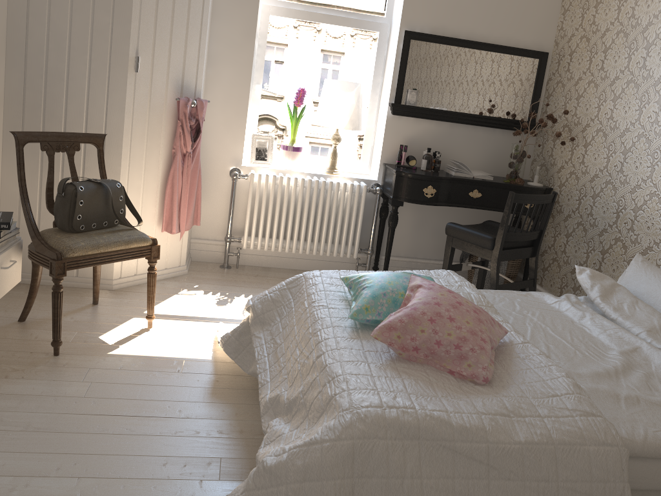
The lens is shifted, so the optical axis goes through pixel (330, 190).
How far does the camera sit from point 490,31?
3.94 metres

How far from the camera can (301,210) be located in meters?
3.98

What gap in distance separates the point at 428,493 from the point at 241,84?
9.68ft

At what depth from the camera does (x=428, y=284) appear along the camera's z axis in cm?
186

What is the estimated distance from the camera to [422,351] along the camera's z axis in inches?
65.3

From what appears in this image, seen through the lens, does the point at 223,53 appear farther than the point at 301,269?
No

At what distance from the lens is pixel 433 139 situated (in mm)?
4024

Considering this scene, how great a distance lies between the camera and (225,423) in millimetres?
2105

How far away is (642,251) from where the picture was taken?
2949 millimetres

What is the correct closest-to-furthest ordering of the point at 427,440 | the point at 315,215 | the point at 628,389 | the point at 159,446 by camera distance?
the point at 427,440
the point at 628,389
the point at 159,446
the point at 315,215

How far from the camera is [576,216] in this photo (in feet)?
11.6

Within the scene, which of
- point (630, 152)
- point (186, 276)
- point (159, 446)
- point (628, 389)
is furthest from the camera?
point (186, 276)

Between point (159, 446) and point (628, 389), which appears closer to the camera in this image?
point (628, 389)

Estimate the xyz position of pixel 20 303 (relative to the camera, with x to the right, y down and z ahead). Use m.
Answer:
(-1.57, 0.57, 2.89)

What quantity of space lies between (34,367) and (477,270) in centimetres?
271

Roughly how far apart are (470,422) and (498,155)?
118 inches

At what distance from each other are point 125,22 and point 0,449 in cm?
208

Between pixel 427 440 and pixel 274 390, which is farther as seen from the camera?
pixel 274 390

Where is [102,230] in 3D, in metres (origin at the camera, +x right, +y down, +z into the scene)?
(-1.06, 0.18, 2.65)

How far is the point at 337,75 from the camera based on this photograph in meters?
4.10

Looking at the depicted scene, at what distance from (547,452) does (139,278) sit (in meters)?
2.60

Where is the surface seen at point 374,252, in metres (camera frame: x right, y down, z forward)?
(0.32, 0.44, 4.11)

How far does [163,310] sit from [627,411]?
88.5 inches
